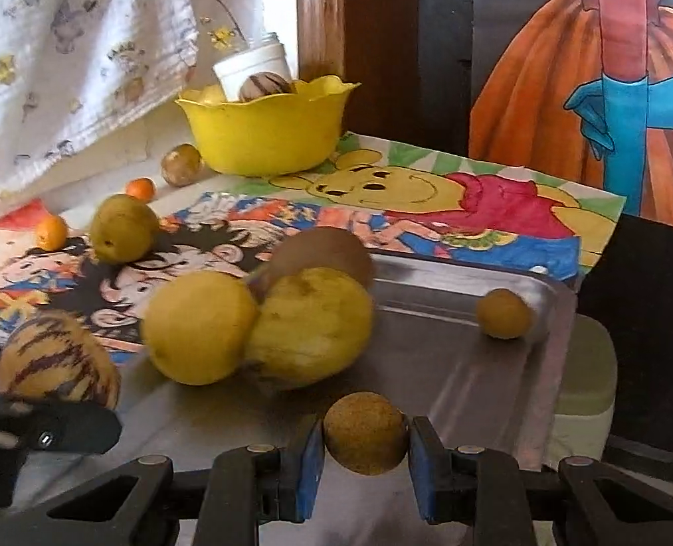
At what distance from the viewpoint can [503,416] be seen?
8.02 inches

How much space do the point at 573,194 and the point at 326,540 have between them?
0.45m

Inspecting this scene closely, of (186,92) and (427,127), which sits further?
(427,127)

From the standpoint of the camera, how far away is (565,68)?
662mm

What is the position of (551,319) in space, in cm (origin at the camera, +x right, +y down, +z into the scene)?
(11.5, 2.4, 24.8)

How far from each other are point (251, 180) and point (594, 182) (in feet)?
1.74

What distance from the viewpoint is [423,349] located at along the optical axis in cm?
25.7

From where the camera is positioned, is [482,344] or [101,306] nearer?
[482,344]

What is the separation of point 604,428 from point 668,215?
0.35 m

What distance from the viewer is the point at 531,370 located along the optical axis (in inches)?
8.67

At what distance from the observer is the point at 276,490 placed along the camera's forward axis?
0.309 feet

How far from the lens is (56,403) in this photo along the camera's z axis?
0.472 ft

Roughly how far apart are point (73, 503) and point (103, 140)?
1.777 feet

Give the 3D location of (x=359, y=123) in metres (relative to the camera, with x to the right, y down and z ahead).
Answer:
(0.031, -0.220, 0.711)

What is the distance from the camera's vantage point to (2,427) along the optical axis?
111 millimetres

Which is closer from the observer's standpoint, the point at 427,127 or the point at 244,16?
the point at 244,16

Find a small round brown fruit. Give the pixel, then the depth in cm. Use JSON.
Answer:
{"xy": [364, 432], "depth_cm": 13.0}

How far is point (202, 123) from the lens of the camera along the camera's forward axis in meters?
0.52
